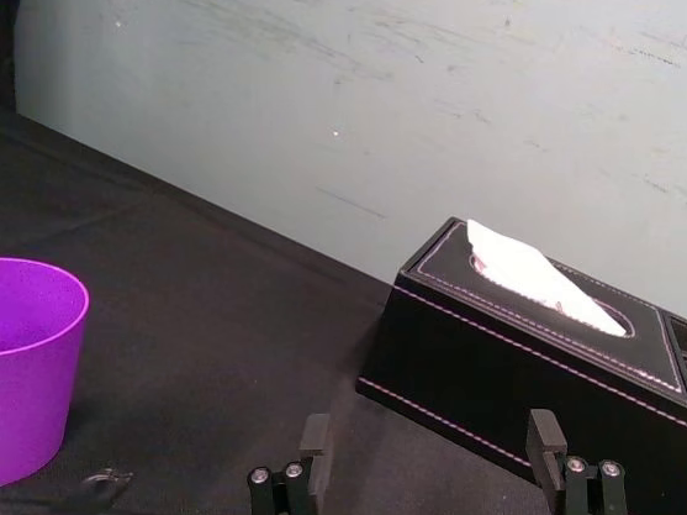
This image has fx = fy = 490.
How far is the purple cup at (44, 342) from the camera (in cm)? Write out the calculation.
Real size ≈ 9.0 cm
Edge pixels: (44, 263), (44, 464)
Size in the image = 464 - 263 = 201 px
Depth = focal length × real size / size in the image = 490 × 9.0 / 201 = 21.9 cm
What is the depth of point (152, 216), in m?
0.43
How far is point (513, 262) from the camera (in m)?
0.31
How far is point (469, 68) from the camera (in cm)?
61.1
